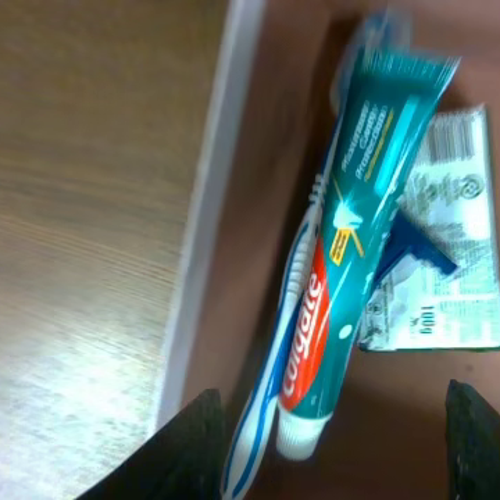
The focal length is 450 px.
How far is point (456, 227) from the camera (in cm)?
15.9
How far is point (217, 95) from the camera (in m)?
0.114
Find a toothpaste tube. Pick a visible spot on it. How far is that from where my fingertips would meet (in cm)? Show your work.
Where the fingertips would meet: at (316, 414), depth ≈ 9.5 cm
Toothpaste tube: at (399, 78), depth ≈ 12.6 cm
Forward = object depth - fingertip depth = 12.6 - 9.5 = 3.1 cm
Right of the fingertips ≈ 2.3 cm
Down from the fingertips ≈ -8.3 cm
Distance = sqrt(forward^2 + right^2 + down^2) = sqrt(3.1^2 + 2.3^2 + (-8.3)^2) = 9.2 cm
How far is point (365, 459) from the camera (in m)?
0.208
